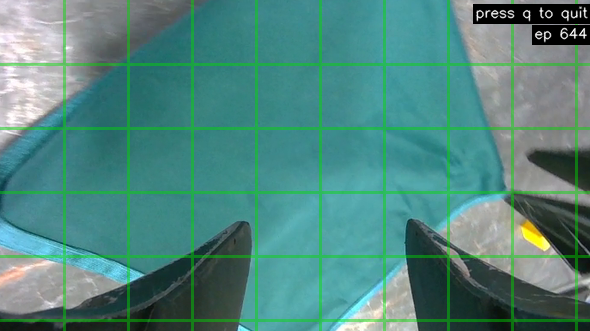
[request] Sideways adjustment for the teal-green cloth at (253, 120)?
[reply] left by 3.8cm
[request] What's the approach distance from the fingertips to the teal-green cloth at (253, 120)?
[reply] roughly 6.8cm
